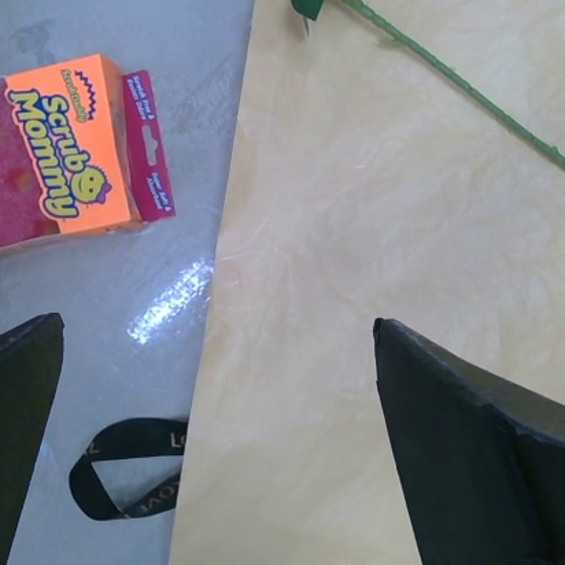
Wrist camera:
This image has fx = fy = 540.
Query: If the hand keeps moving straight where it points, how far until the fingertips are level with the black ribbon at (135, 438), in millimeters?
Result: Looks like 56mm.
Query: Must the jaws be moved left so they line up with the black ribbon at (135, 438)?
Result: Yes.
